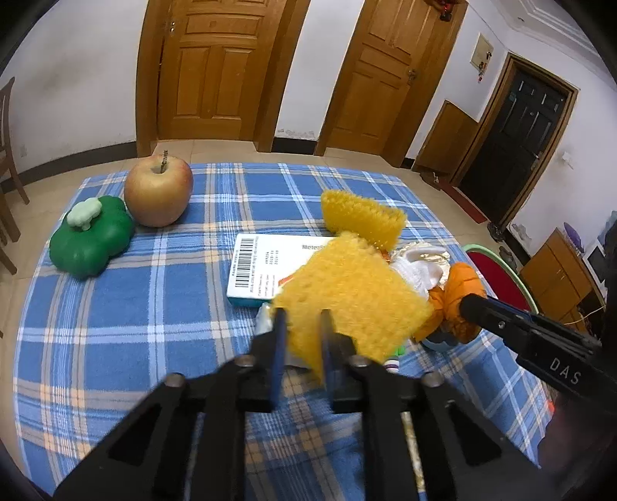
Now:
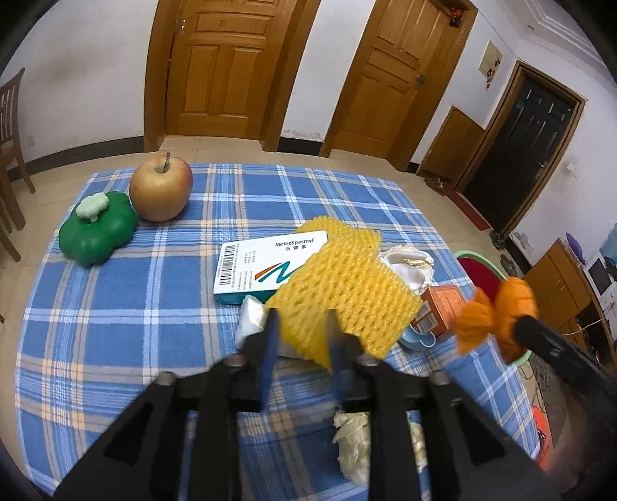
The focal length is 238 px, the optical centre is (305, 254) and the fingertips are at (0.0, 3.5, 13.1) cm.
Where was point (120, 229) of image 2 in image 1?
[115, 237]
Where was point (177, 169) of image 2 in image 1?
[176, 168]
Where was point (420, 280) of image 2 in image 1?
[439, 276]
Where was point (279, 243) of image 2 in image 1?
[306, 246]
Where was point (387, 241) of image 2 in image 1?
[399, 238]
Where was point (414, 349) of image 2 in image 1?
[436, 350]
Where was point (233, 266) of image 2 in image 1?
[252, 266]
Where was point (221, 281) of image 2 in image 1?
[237, 282]
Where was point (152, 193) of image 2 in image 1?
[149, 195]
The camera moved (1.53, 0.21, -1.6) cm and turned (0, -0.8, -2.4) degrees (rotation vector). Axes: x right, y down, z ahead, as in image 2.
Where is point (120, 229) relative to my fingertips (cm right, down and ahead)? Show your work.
Same point in image 1: (115, 237)
Lens distortion: too large to triangulate
Depth ≈ 17.1 cm
Right of the camera ≈ -17.4 cm
Down from the camera ≈ -2.3 cm
Offset = (right, down, depth) - fingertips = (-17.4, -2.3, 17.1) - (0.0, 3.5, 13.1) = (-17.4, -5.8, 4.0) cm
If I closed now, would that point be between the fingertips? no
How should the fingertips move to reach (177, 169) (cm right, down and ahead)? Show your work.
Same point in image 1: (176, 168)
Lens distortion: too large to triangulate
Depth ≈ 19.5 cm
Right of the camera ≈ -12.4 cm
Down from the camera ≈ -8.3 cm
Offset = (right, down, depth) - fingertips = (-12.4, -8.3, 19.5) - (0.0, 3.5, 13.1) = (-12.4, -11.8, 6.4) cm
If I closed now, would that point be between the fingertips? no
